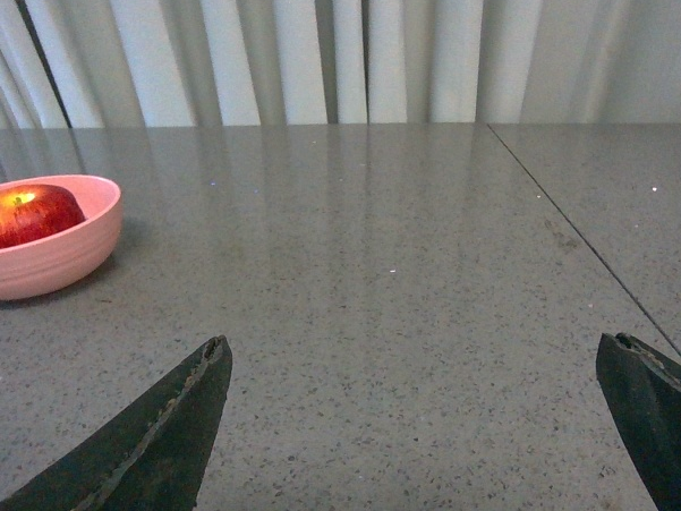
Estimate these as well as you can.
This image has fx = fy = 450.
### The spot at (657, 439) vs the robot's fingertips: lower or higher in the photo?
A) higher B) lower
B

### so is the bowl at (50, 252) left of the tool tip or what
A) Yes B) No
A

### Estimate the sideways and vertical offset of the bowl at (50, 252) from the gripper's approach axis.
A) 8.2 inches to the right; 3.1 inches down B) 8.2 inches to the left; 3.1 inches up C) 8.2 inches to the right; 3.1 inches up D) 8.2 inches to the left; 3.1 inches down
D

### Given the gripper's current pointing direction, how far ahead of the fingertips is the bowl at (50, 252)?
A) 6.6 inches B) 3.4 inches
A

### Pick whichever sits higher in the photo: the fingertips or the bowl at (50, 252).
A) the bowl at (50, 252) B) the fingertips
A

